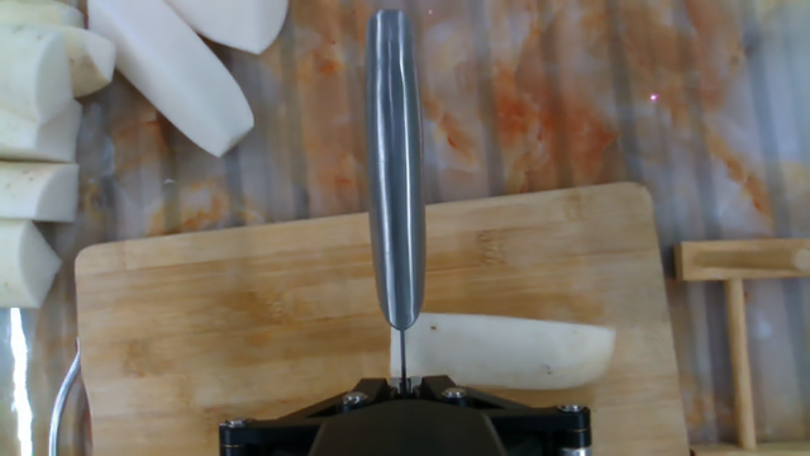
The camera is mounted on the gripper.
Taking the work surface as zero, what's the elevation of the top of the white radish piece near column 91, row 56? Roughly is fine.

around 50 millimeters

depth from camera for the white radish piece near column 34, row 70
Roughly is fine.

around 305 millimeters

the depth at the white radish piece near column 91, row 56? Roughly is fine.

around 328 millimeters

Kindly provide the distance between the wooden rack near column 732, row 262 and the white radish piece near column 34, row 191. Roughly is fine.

around 395 millimeters

